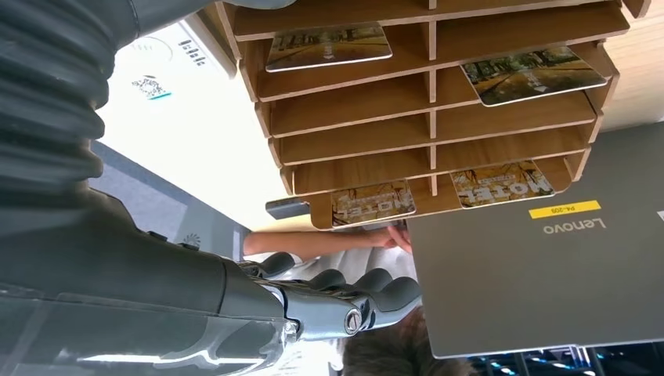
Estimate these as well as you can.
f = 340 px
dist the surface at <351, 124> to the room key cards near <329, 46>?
6.1 cm
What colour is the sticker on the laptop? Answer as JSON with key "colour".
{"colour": "yellow"}
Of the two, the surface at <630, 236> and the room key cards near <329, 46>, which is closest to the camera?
The room key cards near <329, 46>
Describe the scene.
The view appears upside down, with a dark robotic arm and hand on the left near a wooden rack of slots holding several printed cards. A grey Lenovo laptop is on the right. A person's arm and dark hair are visible near the bottom.
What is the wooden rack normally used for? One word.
Storage
